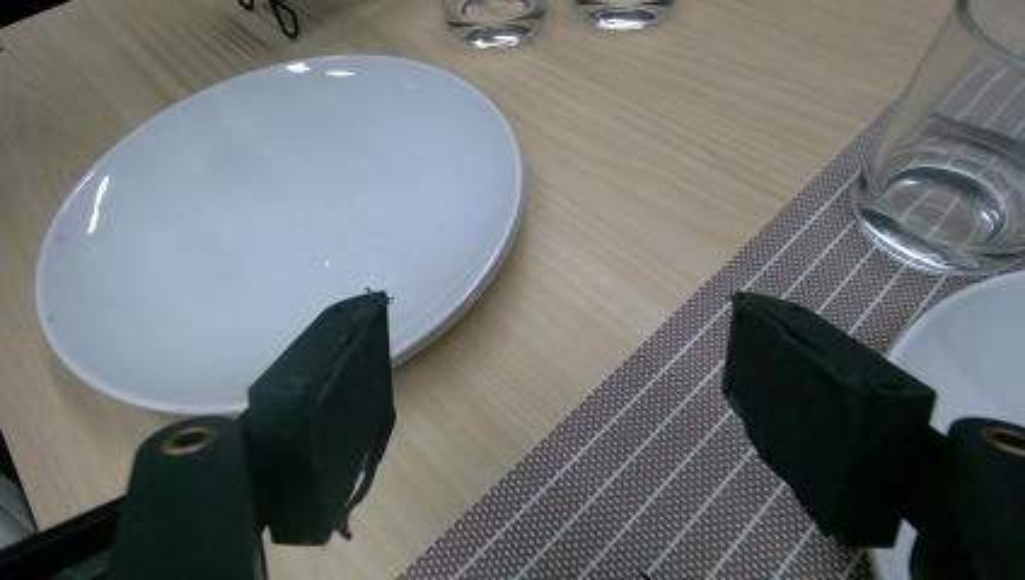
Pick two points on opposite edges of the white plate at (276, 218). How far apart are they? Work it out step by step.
True size: about 19.6 cm
Opposite edges: (37, 304), (520, 158)
Size in pixels = sqrt((520 - 37)^2 + (304 - 158)^2) = 505 px
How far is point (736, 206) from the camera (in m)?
0.233
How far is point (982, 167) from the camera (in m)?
0.183
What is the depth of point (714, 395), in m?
0.184
